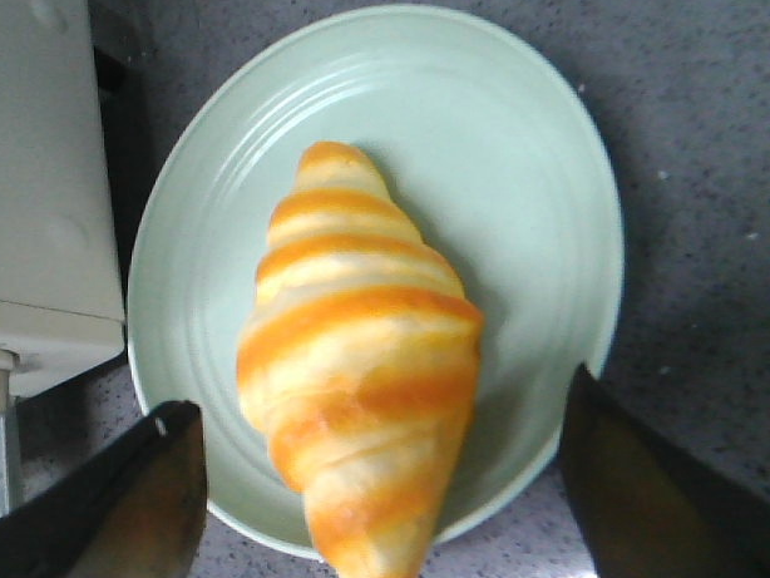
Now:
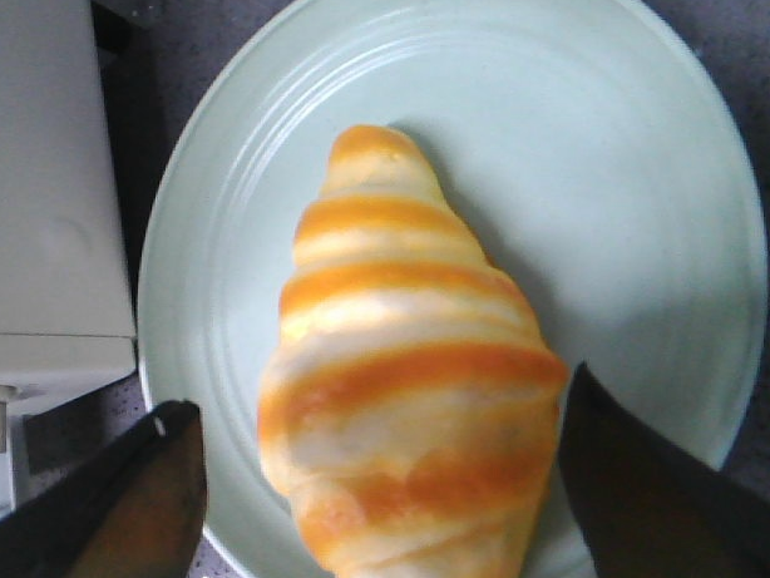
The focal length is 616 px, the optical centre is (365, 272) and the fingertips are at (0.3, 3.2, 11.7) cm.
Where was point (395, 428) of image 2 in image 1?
[348, 352]
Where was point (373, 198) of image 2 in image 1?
[332, 191]
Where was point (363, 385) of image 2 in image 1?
[323, 320]
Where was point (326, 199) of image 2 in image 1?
[295, 193]
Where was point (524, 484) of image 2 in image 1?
[450, 399]
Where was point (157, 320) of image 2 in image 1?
[145, 308]
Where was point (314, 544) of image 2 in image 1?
[285, 457]
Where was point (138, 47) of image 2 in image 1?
[131, 86]
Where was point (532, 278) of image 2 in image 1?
[461, 260]
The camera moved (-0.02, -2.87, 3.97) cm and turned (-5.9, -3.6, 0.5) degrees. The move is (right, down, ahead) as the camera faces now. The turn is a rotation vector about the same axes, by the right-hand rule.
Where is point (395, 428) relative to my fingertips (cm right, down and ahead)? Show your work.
Match in image 1: (348, 352)
Lens distortion: small
Corrected for the turn = (348, 352) rotated by (5.9, 3.6, -0.5) degrees = (387, 288)
Parallax in y = 288 − 428 = -140 px
Pixels from centre = 288 − 272 = 16 px
Depth = (focal length × move down − pixels from centre × move ahead) / parallax = (616 × (-2.87) − 16 × 3.97) / (-140) = (-1767.92 − 63.52) / (-140) = -1831.44 / (-140) = 13.1 cm
Right of the camera = (x − centre x) × depth / focal length = (395 − 365) × 13.1 / 616 = 0.6 cm
Down from the camera = (y − centre y) × depth / focal length = (428 − 272) × 13.1 / 616 = 3.3 cm
From the fingertips = (right, down, depth) − fingertips = (0.6, 3.3, 13.1) − (0.3, 3.2, 11.7) = (0.3, 0.1, 1.4) cm
Would closing now pinch that exact spot? maybe
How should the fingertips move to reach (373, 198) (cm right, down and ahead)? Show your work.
Match in image 1: (332, 191)
Lens distortion: small
Corrected for the turn = (332, 191) rotated by (5.9, 3.6, -0.5) degrees = (370, 126)
Parallax in y = 126 − 198 = -72 px
Pixels from centre = 126 − 272 = -146 px
Depth = (focal length × move down − pixels from centre × move ahead) / parallax = (616 × (-2.87) − (-146) × 3.97) / (-72) = (-1767.92 − (-579.62)) / (-72) = -1188.3 / (-72) = 16.5 cm
Right of the camera = (x − centre x) × depth / focal length = (373 − 365) × 16.5 / 616 = 0.2 cm
Down from the camera = (y − centre y) × depth / focal length = (198 − 272) × 16.5 / 616 = -2.0 cm
From the fingertips = (right, down, depth) − fingertips = (0.2, -2.0, 16.5) − (0.3, 3.2, 11.7) = (-0.1, -5.2, 4.8) cm
Would closing now pinch that exact spot? no
